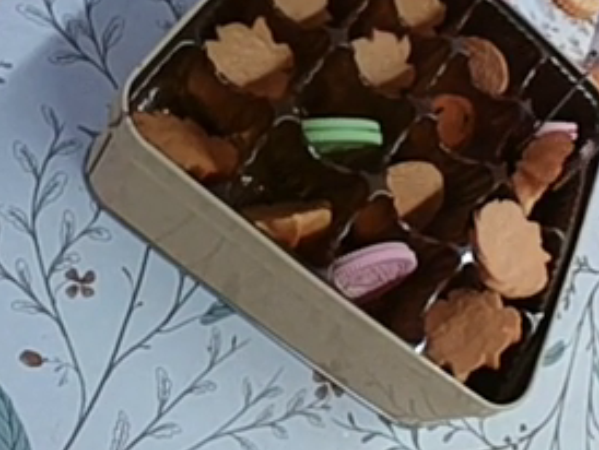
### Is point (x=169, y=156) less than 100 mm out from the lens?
No

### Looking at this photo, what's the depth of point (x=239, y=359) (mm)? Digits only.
278

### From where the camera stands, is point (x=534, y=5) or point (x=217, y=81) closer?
point (x=217, y=81)

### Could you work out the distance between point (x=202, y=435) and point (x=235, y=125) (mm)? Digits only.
114

